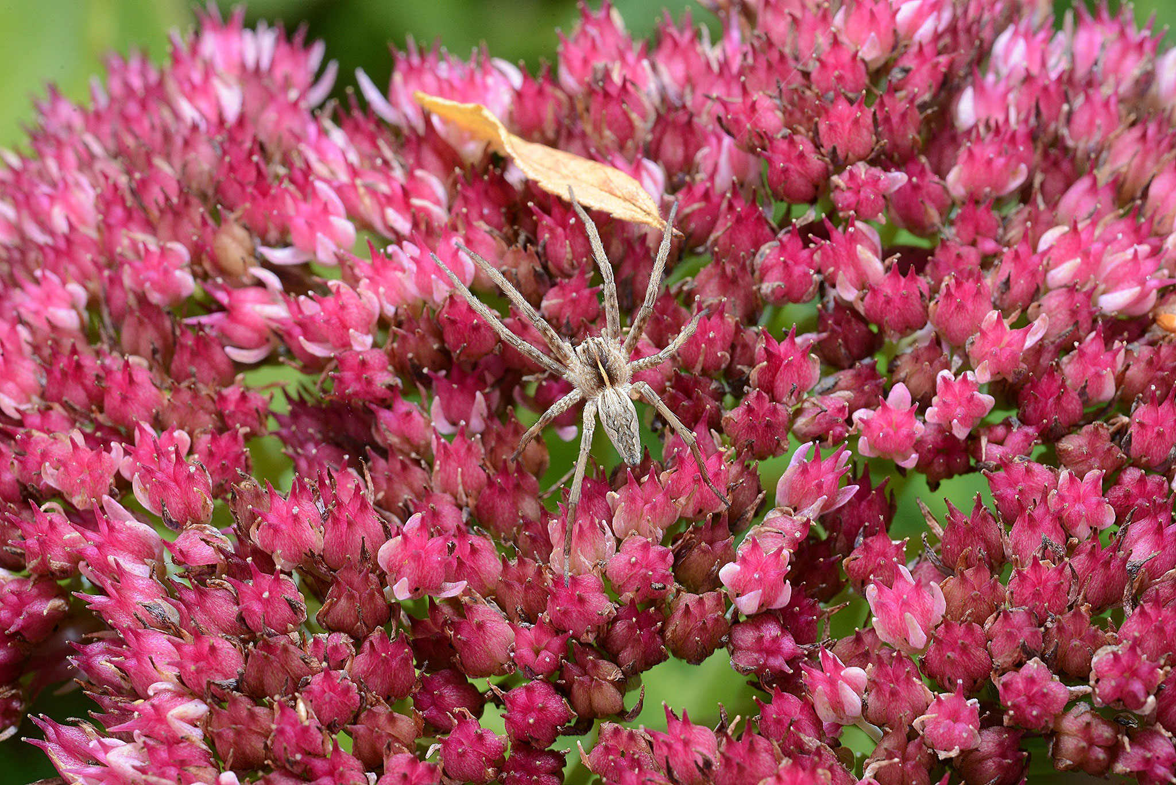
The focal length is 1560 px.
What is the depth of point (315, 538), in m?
0.14
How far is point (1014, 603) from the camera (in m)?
0.13
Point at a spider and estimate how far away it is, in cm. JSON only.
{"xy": [595, 366], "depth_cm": 14.8}
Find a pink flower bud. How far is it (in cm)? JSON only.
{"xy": [905, 611], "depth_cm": 13.3}
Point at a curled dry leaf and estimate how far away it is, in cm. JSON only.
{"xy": [553, 163], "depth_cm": 15.8}
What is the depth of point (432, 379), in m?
0.15
